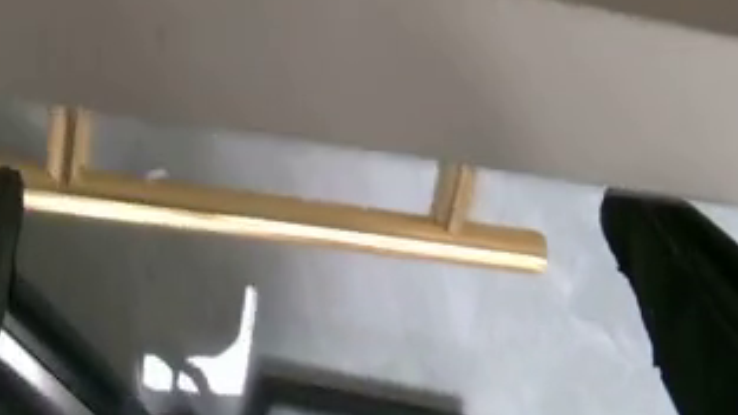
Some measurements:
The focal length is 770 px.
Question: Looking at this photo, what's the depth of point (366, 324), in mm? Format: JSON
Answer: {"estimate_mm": 731}

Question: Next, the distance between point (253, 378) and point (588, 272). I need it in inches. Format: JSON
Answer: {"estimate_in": 13}

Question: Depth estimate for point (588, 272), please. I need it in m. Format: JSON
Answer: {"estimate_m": 0.79}

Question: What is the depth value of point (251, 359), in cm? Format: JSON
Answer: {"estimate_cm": 70}

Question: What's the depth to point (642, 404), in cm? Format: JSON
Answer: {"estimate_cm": 84}

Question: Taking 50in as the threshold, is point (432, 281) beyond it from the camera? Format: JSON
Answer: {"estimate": false}

